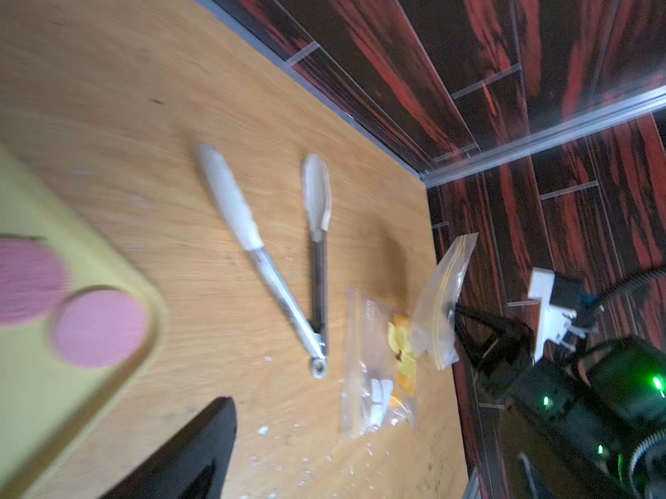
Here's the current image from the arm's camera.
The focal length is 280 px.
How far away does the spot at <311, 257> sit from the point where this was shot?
Estimated at 14.1 inches.
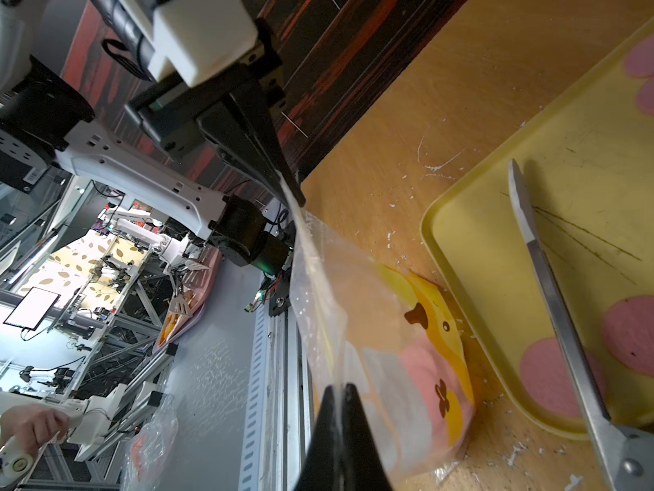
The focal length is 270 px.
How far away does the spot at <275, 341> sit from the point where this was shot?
Estimated at 16.8 inches.
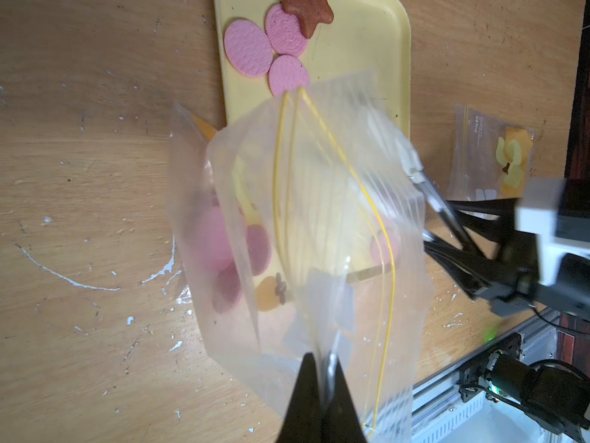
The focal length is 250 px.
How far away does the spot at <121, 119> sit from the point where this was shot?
Estimated at 8.2 inches.
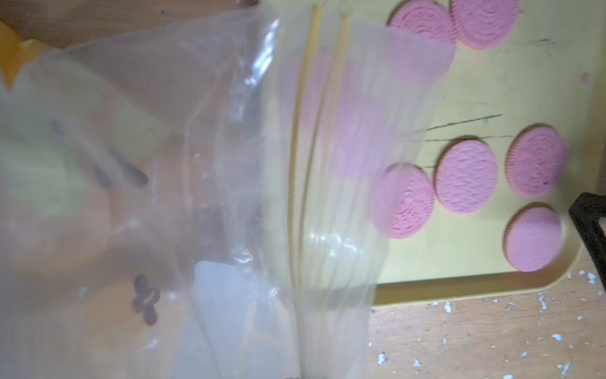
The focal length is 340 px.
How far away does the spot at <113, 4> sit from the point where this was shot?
Estimated at 6.2 inches.
